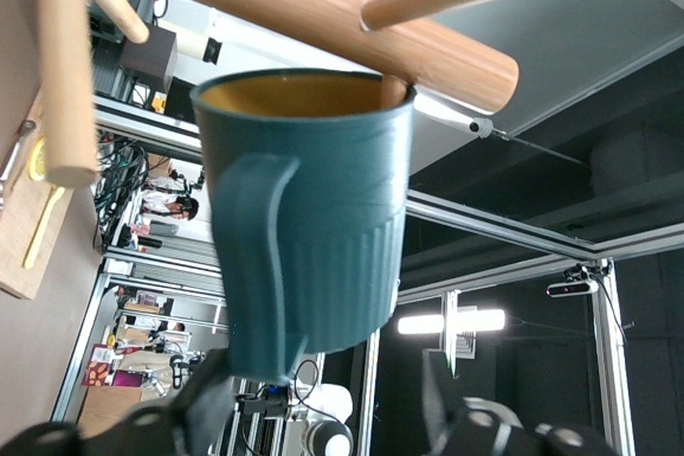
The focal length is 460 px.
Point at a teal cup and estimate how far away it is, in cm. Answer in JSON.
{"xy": [305, 159], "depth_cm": 13.8}
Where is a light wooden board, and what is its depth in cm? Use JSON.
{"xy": [4, 235], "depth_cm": 53.9}
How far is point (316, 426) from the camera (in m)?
1.108
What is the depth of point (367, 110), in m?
0.186
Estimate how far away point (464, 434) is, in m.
0.106
